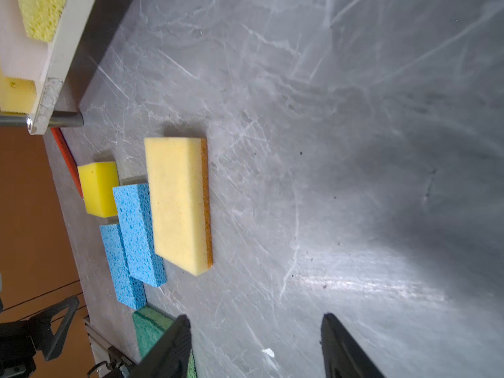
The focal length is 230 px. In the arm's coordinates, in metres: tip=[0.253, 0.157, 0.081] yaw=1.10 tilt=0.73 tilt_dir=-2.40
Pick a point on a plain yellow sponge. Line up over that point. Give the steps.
Plain yellow sponge: at (14, 90)
Going straight down, the gripper lands at: (322, 258)
Offset right in the image ≈ -0.338 m
Offset up in the image ≈ 0.121 m
Image right, in the arm's axes = (cos(yaw), sin(yaw)) = (cos(1.10), sin(1.10)) = (0.454, 0.891)
Image up, in the arm's axes = (-sin(yaw), cos(yaw)) = (-0.891, 0.454)
Move = offset right × image right + offset up × image up = -0.338 × (0.454, 0.891) + 0.121 × (-0.891, 0.454) = (-0.261, -0.246) m
Goal = tip + move = (0.253, 0.157) + (-0.261, -0.246) = (-0.008, -0.089) m
Length of the move = √((-0.261)² + (-0.246)²) = 0.359 m
Already lined up (within 0.02 m)? 0.359 ≥ 0.02, so no
